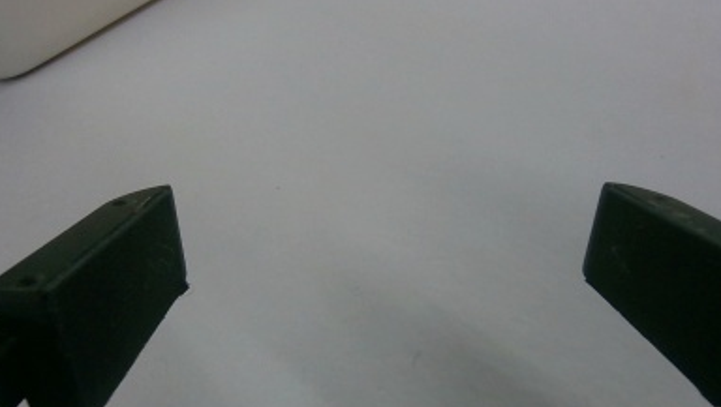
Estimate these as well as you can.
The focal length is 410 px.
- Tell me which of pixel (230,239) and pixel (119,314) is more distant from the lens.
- Pixel (230,239)
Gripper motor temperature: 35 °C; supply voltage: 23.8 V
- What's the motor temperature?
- 35 °C
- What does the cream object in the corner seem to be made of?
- It looks like smooth, hard plastic.
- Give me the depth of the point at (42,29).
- Approximately 30 centimetres
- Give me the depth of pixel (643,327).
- Approximately 8 centimetres
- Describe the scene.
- Two dark gripper fingers reach in from the left and right edges, open with nothing between them. Below them is a plain, pale grey-white surface with soft shadows. Part of a smooth, cream-coloured object shows in the top left corner.
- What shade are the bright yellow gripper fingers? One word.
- Black
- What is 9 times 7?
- It's 63
